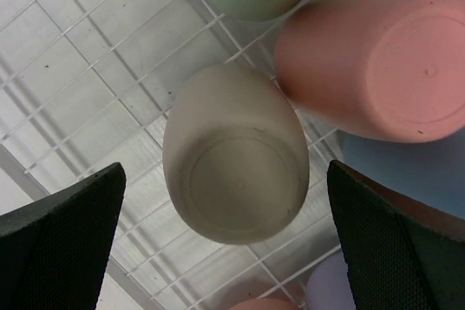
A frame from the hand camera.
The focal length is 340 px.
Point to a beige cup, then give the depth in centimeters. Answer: (236, 156), 12.2 cm
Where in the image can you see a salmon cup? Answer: (396, 60)
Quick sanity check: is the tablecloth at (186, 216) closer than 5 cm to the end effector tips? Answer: This photo doesn't show any tablecloth.
